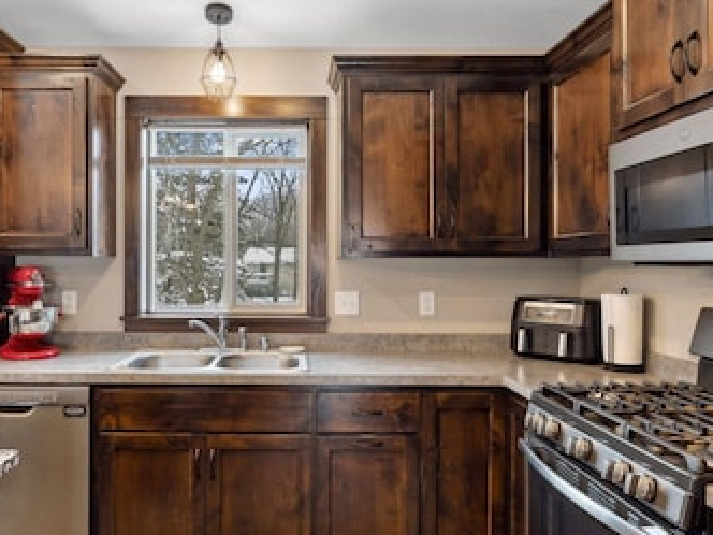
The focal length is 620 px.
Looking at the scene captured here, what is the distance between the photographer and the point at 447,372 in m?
2.58

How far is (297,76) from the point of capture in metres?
3.19

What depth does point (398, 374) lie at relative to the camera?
2.54m

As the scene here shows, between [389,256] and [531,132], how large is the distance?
846 millimetres

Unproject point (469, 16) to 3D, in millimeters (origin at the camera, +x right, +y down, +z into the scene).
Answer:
(499, -1138, 2884)

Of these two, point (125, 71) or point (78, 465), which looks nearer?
point (78, 465)

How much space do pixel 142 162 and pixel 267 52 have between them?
85 cm

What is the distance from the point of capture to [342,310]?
3193mm

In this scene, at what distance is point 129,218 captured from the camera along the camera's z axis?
3102mm

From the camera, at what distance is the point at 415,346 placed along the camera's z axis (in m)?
3.20

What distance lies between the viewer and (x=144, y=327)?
10.1 ft

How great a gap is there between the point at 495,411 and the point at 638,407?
2.64 ft

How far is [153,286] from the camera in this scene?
3.19 m

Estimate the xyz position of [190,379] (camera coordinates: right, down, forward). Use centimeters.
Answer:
(-67, 45, 245)

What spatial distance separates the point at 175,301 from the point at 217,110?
1016mm

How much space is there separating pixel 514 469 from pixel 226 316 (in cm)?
154

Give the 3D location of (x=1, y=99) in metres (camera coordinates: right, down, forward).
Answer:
(-1.62, -0.76, 2.71)

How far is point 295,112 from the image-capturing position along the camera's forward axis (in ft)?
10.4

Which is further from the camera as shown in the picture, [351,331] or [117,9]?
[351,331]

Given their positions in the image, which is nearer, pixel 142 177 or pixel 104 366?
pixel 104 366

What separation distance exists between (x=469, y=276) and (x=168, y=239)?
5.18ft
